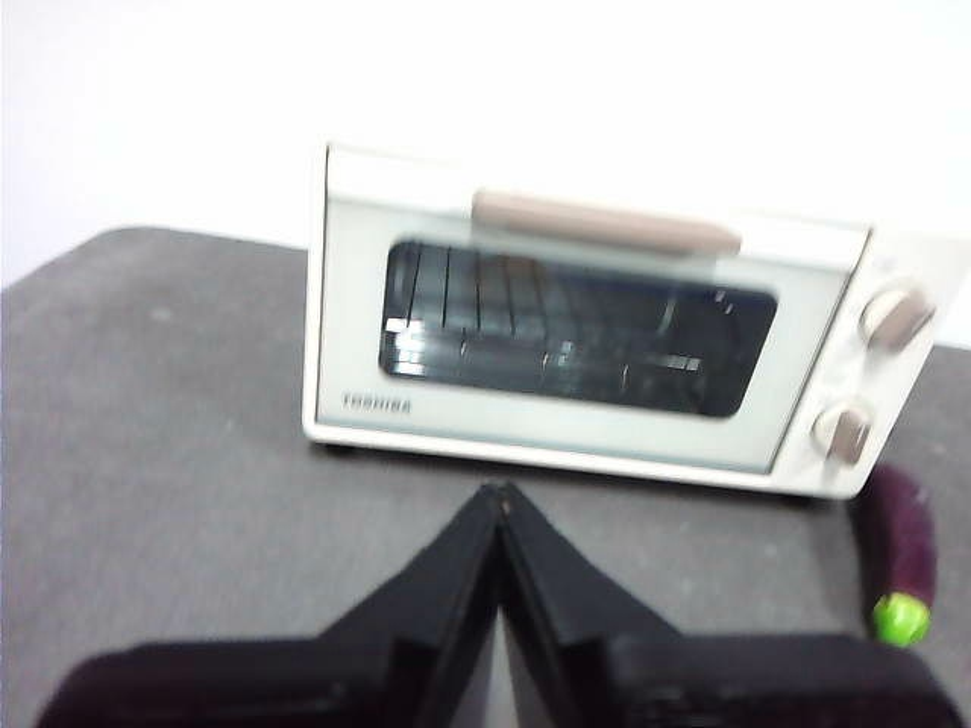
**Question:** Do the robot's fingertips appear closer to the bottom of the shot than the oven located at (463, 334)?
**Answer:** Yes.

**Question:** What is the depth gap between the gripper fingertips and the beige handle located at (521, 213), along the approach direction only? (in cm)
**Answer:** About 24.1 cm.

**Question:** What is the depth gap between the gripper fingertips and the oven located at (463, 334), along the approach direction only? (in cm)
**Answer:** About 26.9 cm.

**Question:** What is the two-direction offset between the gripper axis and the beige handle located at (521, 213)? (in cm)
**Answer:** 1.1 cm to the right and 2.2 cm up.

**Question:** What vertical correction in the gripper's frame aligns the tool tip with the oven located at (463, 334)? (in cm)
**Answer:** 5.0 cm down.

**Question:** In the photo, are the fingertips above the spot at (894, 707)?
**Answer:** Yes.

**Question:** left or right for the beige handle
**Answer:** Right.

